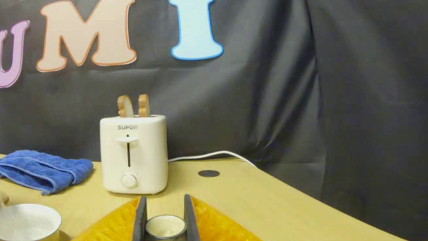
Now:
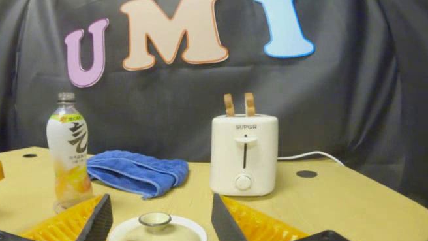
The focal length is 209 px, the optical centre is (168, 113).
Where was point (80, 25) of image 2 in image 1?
[5, 25]
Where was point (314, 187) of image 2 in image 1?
[212, 186]
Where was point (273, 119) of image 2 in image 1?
[159, 120]
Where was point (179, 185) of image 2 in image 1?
[78, 182]
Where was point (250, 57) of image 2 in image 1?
[158, 59]
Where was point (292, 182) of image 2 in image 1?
[190, 181]
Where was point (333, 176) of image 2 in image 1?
[236, 175]
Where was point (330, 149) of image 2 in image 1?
[237, 149]
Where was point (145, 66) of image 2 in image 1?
[57, 68]
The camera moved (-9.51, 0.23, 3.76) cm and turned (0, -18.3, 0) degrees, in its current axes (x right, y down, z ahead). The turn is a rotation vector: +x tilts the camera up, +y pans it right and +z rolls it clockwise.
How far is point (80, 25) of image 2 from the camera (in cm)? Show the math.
Same point in image 1: (5, 25)
Lens distortion: too large to triangulate
Depth: about 84.1 cm
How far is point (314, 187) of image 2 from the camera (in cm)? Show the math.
Same point in image 1: (212, 186)
Lens distortion: too large to triangulate
Depth: about 38.0 cm
